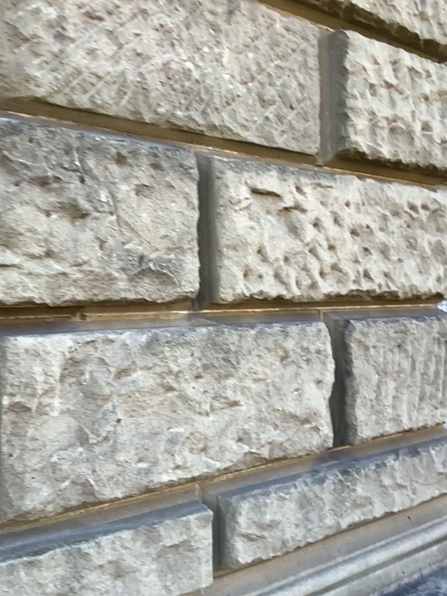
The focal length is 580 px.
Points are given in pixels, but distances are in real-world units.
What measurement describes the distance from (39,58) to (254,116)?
2.30 ft

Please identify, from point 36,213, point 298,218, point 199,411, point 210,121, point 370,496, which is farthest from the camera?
point 370,496

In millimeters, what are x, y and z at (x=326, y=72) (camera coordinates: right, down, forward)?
(364, -798, 2052)

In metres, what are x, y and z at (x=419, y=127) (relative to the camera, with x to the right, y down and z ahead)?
(0.78, -0.67, 2.28)

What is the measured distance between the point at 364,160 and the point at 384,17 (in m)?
0.55

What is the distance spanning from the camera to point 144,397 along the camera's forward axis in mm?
1541

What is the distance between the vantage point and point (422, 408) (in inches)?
89.3

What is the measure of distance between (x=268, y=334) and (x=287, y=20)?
1.07 meters

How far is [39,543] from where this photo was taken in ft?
4.56

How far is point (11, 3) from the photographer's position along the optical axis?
1408 millimetres

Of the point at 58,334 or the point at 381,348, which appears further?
the point at 381,348

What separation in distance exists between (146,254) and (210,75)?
0.61m

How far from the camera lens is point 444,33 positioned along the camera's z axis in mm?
2475

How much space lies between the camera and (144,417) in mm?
1539

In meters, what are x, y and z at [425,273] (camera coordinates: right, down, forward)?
(0.81, -0.10, 2.32)

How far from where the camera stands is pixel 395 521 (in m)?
2.22

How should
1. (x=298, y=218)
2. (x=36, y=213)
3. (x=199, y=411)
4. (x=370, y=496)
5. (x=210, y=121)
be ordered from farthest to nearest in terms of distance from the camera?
(x=370, y=496) → (x=298, y=218) → (x=210, y=121) → (x=199, y=411) → (x=36, y=213)

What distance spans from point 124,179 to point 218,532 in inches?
40.6

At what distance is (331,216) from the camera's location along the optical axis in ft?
6.50

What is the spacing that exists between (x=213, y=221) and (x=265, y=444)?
697mm

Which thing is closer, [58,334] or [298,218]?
[58,334]

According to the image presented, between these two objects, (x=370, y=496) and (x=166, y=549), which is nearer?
(x=166, y=549)

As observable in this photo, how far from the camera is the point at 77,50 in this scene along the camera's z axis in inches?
59.1
